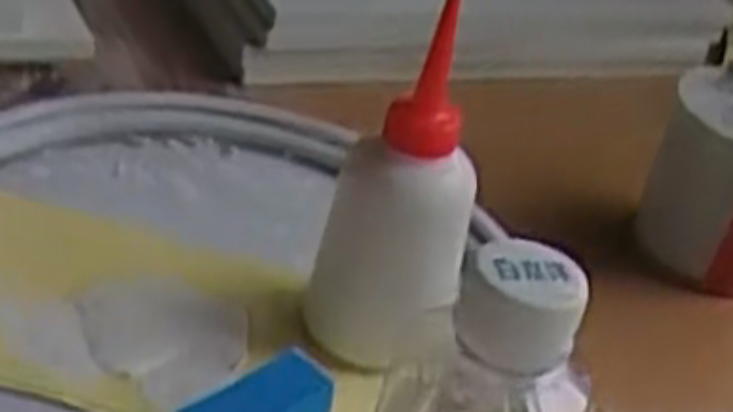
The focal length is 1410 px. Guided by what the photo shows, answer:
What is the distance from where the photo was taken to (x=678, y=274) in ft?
2.422

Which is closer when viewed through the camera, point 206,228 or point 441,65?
point 441,65

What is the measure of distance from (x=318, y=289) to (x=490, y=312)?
9.13 inches

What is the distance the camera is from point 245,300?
1.978 feet

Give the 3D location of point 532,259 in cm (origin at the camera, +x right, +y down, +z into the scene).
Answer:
(4.4, 1.4, 37.2)

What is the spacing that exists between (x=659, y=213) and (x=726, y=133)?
5.4 cm

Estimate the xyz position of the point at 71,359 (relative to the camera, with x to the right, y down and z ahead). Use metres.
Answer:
(-0.119, 0.062, 0.562)

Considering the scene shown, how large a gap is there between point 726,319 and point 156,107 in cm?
30.6

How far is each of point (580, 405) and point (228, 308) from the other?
250mm

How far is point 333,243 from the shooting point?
589 mm

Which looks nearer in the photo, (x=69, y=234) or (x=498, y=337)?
(x=498, y=337)

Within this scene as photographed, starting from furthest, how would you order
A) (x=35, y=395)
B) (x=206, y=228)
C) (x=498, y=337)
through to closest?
(x=206, y=228) → (x=35, y=395) → (x=498, y=337)

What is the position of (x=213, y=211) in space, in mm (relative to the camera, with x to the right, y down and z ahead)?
(-75, 3, 692)

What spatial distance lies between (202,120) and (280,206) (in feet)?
0.193

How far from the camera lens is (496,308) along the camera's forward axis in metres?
0.365

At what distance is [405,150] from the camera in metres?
0.564

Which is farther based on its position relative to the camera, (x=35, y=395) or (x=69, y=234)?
(x=69, y=234)

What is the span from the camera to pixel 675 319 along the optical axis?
706 mm

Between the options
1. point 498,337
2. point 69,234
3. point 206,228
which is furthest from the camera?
point 206,228

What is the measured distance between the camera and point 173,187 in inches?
27.59

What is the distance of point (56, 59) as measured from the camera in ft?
2.625

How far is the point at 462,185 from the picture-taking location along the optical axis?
1.838ft
